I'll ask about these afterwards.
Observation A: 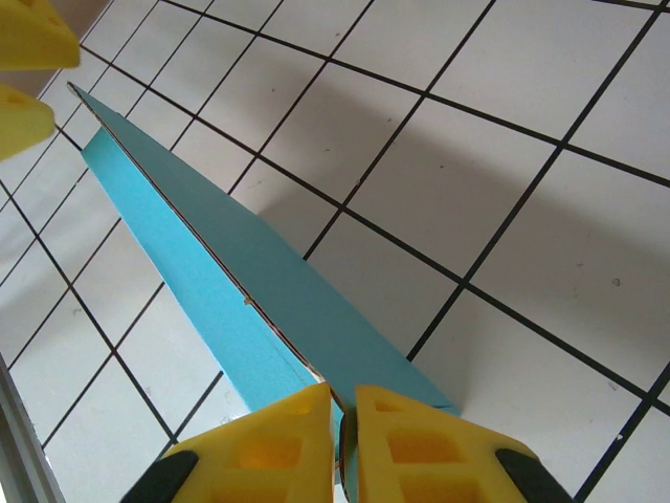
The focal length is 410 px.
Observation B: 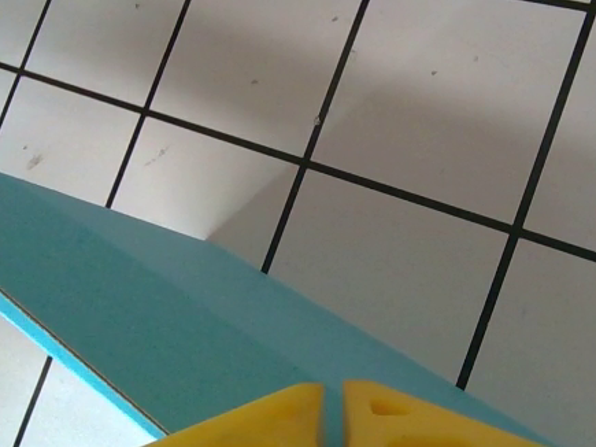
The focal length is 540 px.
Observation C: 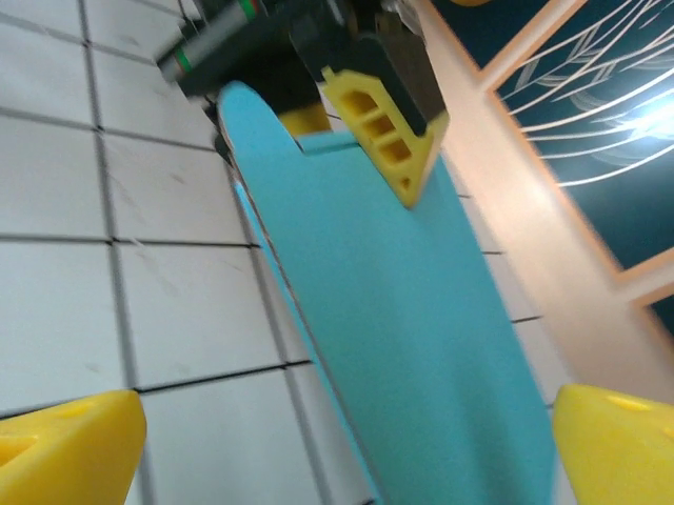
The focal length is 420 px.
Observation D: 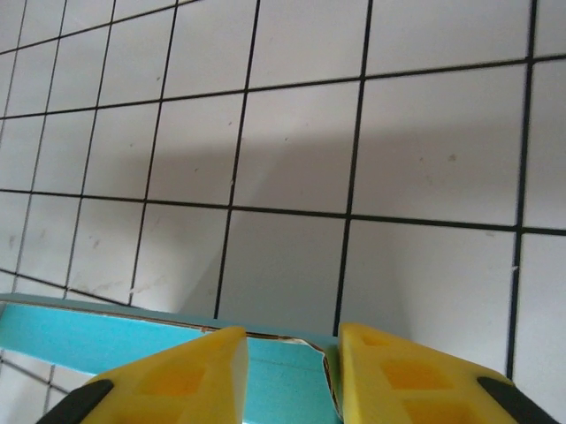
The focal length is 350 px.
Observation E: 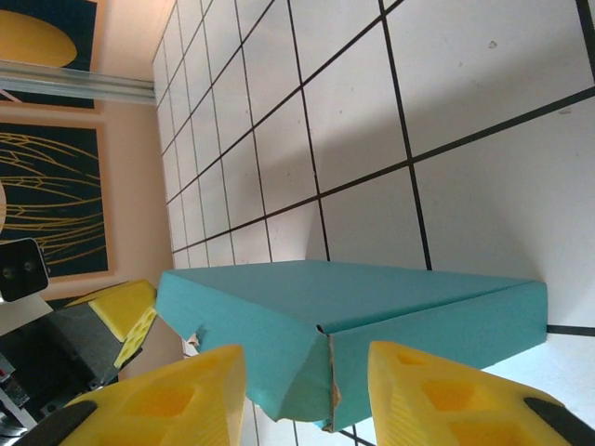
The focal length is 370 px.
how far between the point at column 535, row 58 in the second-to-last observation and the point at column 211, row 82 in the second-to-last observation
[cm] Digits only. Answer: 24.1
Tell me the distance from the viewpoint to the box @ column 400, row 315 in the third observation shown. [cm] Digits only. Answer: 14.1
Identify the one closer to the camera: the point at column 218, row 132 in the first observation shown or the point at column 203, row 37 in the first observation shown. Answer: point at column 218, row 132 in the first observation shown
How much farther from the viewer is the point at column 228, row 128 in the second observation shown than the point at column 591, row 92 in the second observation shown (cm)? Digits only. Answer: 6.0
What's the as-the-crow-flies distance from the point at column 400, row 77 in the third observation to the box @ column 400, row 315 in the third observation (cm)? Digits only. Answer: 7.8
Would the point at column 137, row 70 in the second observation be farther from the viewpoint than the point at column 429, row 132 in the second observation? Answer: Yes
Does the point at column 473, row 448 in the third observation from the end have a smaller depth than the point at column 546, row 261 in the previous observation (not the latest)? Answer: Yes
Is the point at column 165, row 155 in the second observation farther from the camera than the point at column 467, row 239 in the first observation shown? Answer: Yes
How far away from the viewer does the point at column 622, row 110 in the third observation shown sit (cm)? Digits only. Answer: 48.4
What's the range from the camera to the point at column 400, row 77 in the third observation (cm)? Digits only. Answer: 13.4
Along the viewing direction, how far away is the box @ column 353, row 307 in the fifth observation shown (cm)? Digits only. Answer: 13.1
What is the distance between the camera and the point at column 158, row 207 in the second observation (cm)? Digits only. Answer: 28.4
